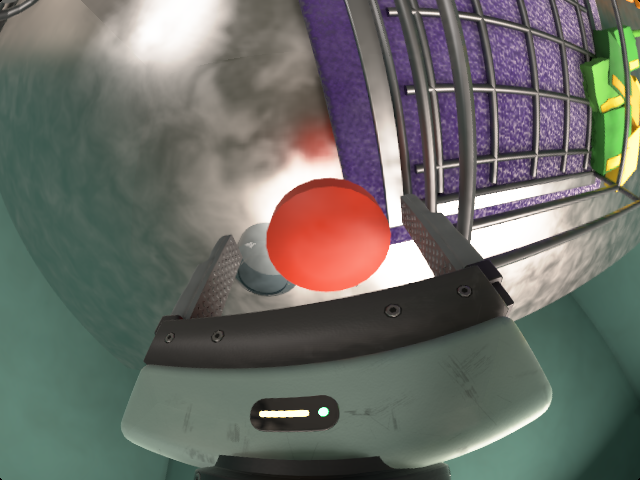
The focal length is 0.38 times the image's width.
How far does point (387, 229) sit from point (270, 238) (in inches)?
2.49

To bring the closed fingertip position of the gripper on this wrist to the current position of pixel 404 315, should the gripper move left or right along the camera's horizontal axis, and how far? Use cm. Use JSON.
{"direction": "right", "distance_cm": 2.4}

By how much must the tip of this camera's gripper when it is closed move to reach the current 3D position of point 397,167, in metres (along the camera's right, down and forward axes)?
(0.075, -0.060, 0.058)

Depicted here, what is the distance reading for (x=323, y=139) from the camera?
21.2 cm

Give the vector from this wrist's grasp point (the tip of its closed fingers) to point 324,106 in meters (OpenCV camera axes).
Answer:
(0.007, -0.114, 0.043)

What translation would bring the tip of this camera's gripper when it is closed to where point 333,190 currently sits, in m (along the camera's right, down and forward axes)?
(0.009, -0.016, -0.039)

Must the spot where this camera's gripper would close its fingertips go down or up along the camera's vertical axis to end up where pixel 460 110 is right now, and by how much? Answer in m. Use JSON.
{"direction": "up", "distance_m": 0.052}

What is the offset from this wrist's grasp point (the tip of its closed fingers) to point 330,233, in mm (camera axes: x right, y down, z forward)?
(8, 4, -32)

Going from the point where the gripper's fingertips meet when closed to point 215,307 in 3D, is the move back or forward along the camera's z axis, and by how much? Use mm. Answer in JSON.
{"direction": "back", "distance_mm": 38}

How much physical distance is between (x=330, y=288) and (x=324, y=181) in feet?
0.211

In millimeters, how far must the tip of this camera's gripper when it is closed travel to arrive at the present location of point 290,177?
100

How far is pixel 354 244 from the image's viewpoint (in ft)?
0.409

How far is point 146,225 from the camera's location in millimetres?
255

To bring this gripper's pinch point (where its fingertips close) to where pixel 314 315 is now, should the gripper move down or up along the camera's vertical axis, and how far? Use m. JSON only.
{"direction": "down", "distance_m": 0.028}

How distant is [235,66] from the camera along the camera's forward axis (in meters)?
0.170

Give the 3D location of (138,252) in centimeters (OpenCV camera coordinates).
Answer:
(-26.1, 1.8, 27.7)

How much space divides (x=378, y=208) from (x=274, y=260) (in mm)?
64

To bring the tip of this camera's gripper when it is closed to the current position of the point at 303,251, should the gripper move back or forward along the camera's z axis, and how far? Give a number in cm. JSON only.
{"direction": "back", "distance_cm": 2.6}

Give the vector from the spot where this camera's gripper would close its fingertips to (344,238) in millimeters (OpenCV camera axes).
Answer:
(15, 7, -30)

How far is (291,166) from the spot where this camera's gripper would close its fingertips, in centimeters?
10.1
